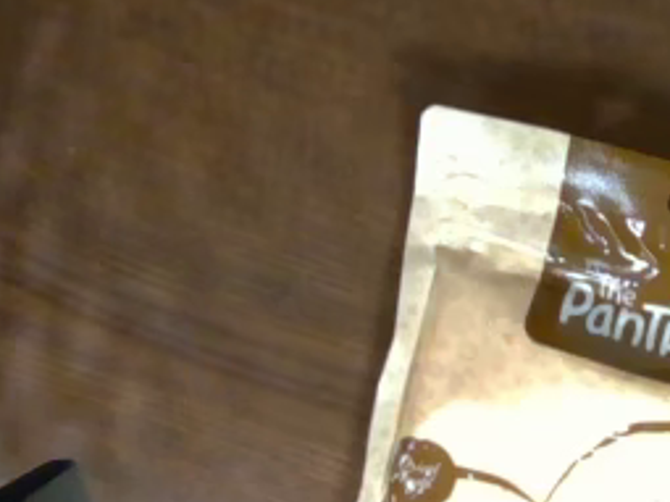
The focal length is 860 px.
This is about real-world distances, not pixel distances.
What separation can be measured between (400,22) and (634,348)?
0.415 ft

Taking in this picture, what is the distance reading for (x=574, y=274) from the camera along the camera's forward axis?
24.4cm

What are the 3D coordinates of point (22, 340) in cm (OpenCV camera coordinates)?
(-9.8, 2.8, 30.6)

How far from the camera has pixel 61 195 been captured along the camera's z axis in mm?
302

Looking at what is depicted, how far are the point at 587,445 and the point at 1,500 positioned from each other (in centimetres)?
18.7

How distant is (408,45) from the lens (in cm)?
27.3

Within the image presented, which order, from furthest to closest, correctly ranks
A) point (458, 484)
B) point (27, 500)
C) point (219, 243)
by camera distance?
point (219, 243) > point (458, 484) > point (27, 500)

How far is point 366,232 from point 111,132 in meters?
0.090

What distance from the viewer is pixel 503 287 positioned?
0.253 m

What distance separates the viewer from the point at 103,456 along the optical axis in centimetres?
30.0

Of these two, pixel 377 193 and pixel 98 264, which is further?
pixel 98 264

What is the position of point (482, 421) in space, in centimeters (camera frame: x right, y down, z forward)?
(4.4, 5.1, 25.4)

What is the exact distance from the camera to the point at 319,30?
28.0 cm

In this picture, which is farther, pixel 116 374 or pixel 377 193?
pixel 116 374

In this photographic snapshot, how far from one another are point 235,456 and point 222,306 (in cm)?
4.8

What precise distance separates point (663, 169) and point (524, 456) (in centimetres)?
9.4

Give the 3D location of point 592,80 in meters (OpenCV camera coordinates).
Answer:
(0.081, -0.054, 0.259)

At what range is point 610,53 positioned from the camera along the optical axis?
10.14 inches

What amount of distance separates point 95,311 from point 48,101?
0.231 feet

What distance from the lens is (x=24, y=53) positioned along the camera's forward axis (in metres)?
0.304

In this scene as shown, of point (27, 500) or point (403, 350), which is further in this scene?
point (403, 350)

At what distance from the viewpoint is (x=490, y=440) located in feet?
0.836

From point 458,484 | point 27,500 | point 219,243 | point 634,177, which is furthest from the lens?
point 219,243
